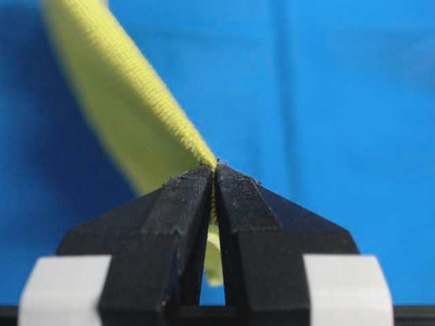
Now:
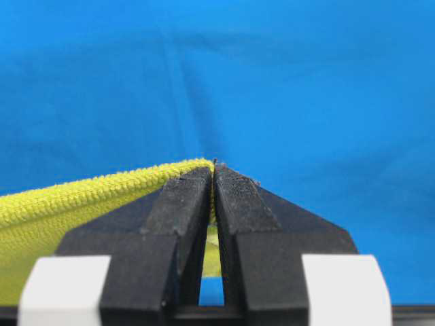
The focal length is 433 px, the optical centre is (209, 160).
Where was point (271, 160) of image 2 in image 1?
[325, 27]
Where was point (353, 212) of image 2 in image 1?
[382, 80]
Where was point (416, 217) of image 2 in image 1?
[430, 95]
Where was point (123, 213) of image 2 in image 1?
on the gripper
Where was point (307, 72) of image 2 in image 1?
out of view
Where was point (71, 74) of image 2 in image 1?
out of view
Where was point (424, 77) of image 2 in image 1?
out of view
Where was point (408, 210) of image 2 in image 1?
[424, 89]
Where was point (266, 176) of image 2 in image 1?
[318, 37]
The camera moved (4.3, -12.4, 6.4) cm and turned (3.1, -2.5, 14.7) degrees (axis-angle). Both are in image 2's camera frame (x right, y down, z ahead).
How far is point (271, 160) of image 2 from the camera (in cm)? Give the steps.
Match in image 1: (325, 27)
Lens distortion: small
With the camera's turn undone = (325, 27) rotated by (-3.1, 2.5, -14.7) degrees = (309, 24)
Disparity in y = 24 - 160 = -136 px
Pixels from centre = 24 - 160 = -136 px
Depth = (focal length · move down - pixels from centre · move ahead) / disparity = (433 · (-12.4) - (-136) · 6.4) / (-136) = (-5369.2 - (-870.4)) / (-136) = -4498.8 / (-136) = 33.1 cm
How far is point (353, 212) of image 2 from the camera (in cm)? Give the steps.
Match in image 1: (382, 80)
Lens distortion: small
With the camera's turn undone = (382, 80) rotated by (-3.1, 2.5, -14.7) degrees = (379, 59)
Disparity in y = 59 - 212 = -153 px
Pixels from centre = 59 - 160 = -101 px
Depth = (focal length · move down - pixels from centre · move ahead) / disparity = (433 · (-12.4) - (-101) · 6.4) / (-153) = (-5369.2 - (-646.4)) / (-153) = -4722.8 / (-153) = 30.9 cm
